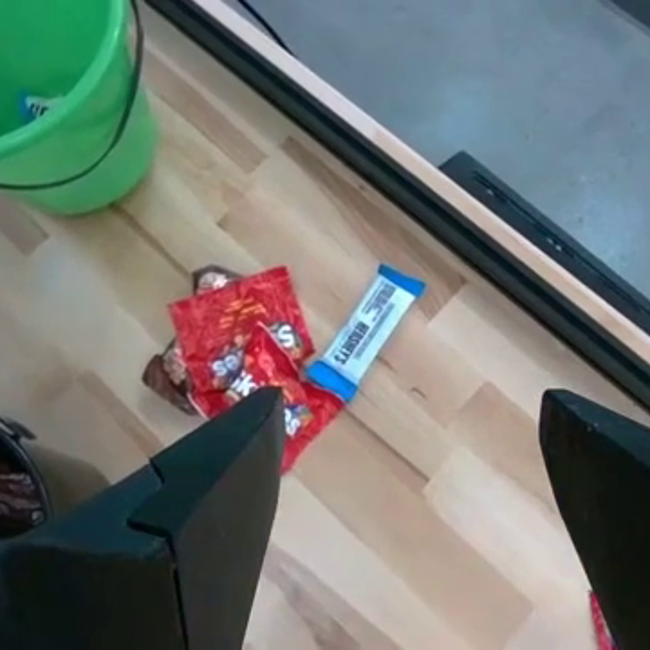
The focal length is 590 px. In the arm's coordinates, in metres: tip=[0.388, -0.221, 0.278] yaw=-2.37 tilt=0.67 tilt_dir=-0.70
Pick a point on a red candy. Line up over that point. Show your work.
Red candy: at (217, 316)
Where the gripper would land: (422, 485)
Error right in the image ≈ -0.132 m
Error up in the image ≈ 0.104 m
Image right, in the arm's axes = (cos(yaw), sin(yaw)) = (cos(-2.37), sin(-2.37)) = (-0.717, -0.697)
Image up, in the arm's axes = (-sin(yaw), cos(yaw)) = (0.697, -0.717)
Move = error right * image right + error up * image up = -0.132 * (-0.717, -0.697) + 0.104 * (0.697, -0.717) = (0.167, 0.017) m
Goal = tip + move = (0.388, -0.221) + (0.167, 0.017) = (0.555, -0.204) m
Length of the move = sqrt(0.167^2 + 0.017^2) = 0.168 m
Lined up before the move (within 0.02 m)? 0.168 >= 0.02, so no
